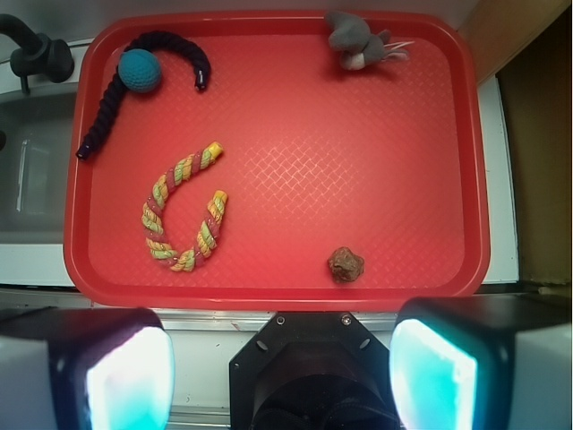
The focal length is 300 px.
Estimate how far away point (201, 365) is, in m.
0.293
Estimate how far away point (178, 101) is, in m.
0.309
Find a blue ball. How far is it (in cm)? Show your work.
Pixel: (140, 67)
Edge pixels: (139, 49), (139, 92)
Size in the image = 92 − 49 = 43 px
Physical size ≈ 4.2 cm
Distance = focal length × physical size ÷ size in the image = 300 × 4.2 ÷ 43 = 29.3 cm
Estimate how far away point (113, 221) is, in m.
0.299
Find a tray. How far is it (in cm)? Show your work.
Pixel: (363, 160)
Edge pixels: (70, 160), (483, 160)
Size in the image = 483 − 70 = 413 px
Physical size ≈ 41.7 cm
Distance = focal length × physical size ÷ size in the image = 300 × 41.7 ÷ 413 = 30.3 cm
